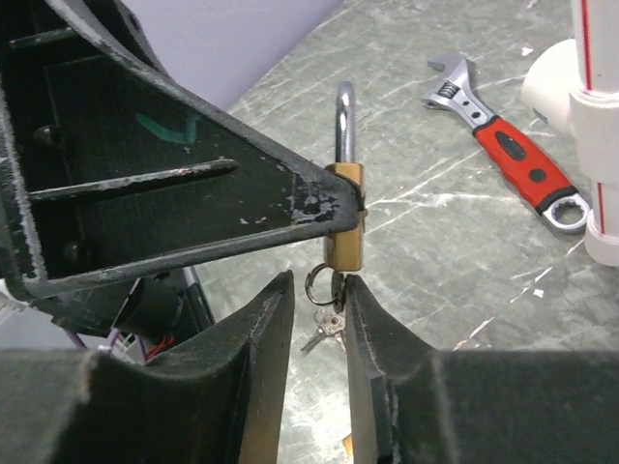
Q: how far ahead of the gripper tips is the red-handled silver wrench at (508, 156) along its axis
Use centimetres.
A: 20.2 cm
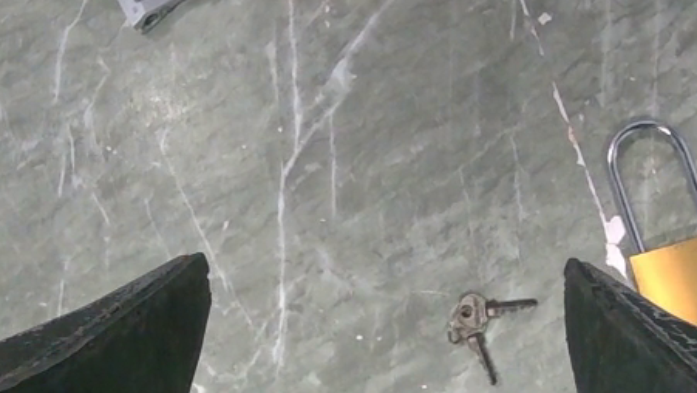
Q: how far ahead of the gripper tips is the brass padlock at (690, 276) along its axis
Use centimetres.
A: 10.7 cm
